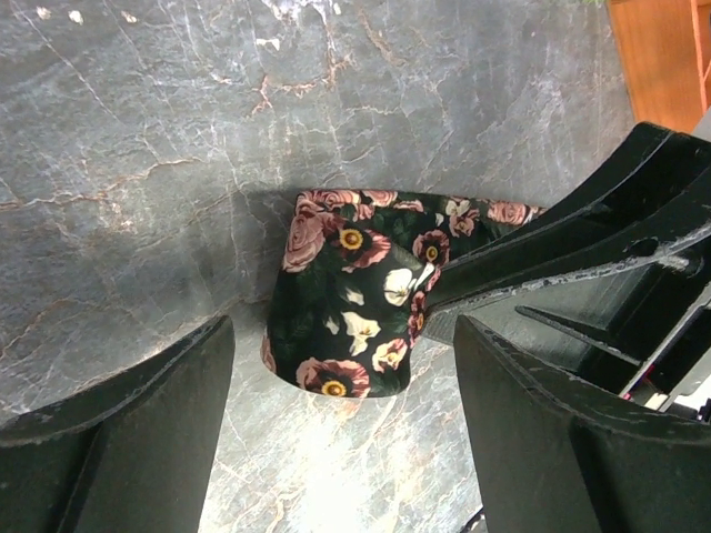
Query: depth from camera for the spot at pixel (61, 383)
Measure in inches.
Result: About 5.2 in
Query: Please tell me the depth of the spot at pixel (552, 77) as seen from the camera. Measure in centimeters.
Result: About 29.2 cm
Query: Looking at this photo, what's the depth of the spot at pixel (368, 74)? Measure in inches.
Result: About 7.5 in
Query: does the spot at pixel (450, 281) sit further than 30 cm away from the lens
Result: No
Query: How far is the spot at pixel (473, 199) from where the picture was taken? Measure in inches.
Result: About 9.6 in
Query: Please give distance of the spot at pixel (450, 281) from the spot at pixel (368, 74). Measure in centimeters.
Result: About 8.8 cm
